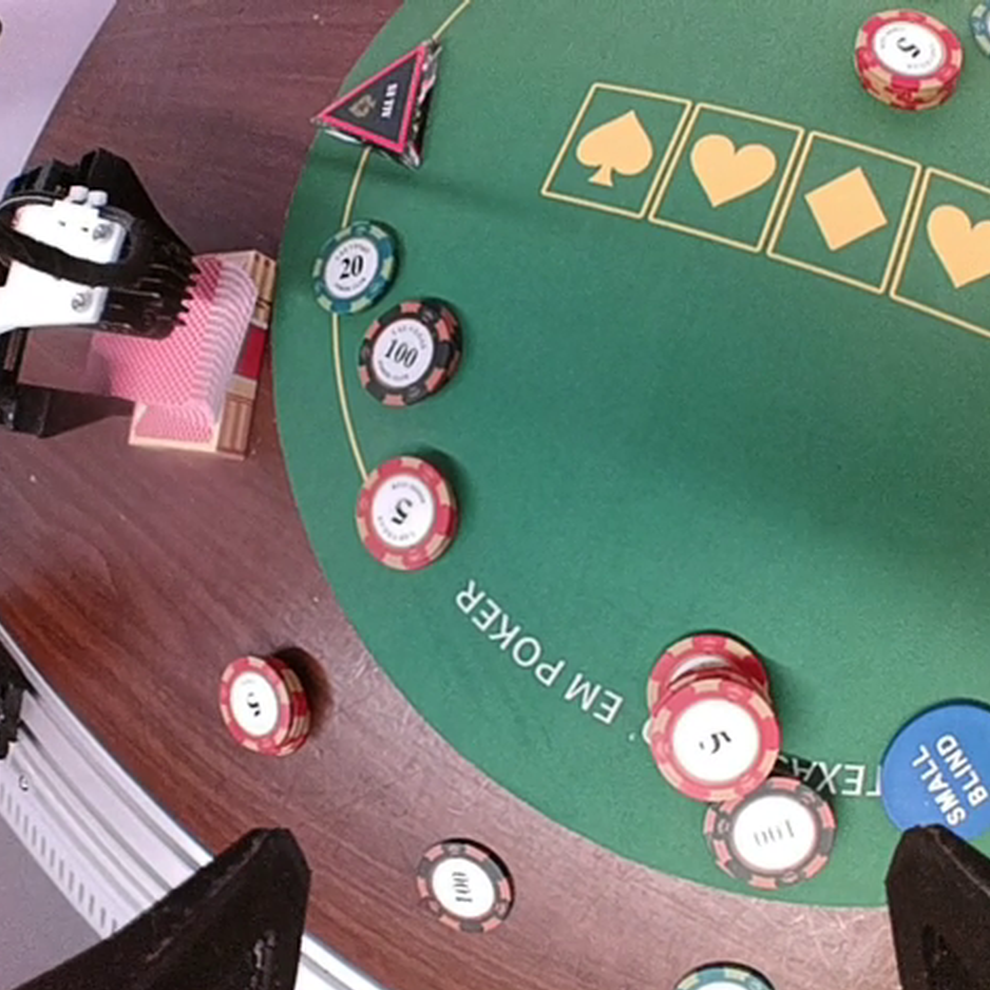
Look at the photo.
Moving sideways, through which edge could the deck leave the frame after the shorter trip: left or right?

left

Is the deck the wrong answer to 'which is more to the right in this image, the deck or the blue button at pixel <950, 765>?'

yes

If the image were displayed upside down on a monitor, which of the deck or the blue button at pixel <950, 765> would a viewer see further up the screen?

the blue button

